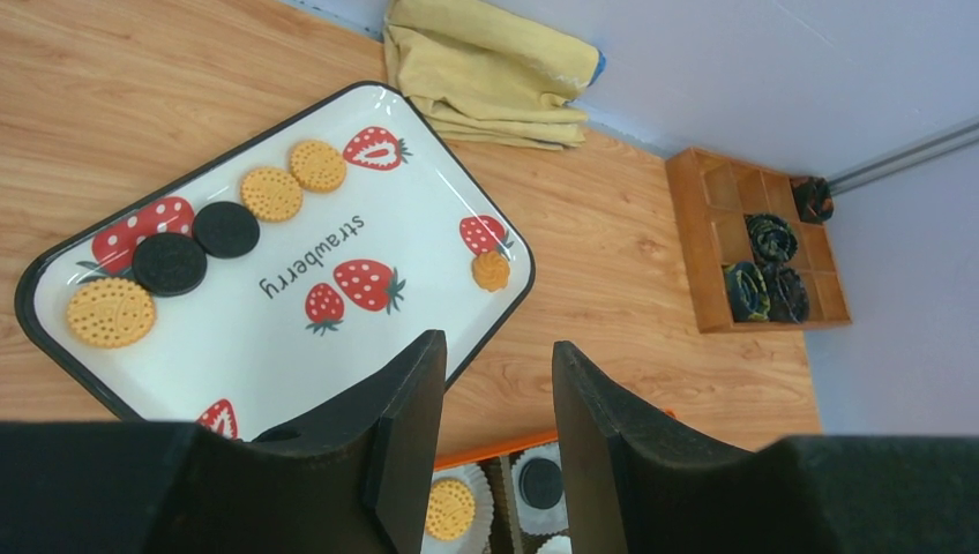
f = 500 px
<question>Compared with the cookie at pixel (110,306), which side is the strawberry-printed tray at pixel (300,314) on in the image, left or right?
a: right b: left</question>
<answer>a</answer>
<question>If the gripper moves 0.077 m straight forward, do its fingertips overshoot the position level with the strawberry-printed tray at pixel (300,314)?
a: No b: Yes</question>
<answer>a</answer>
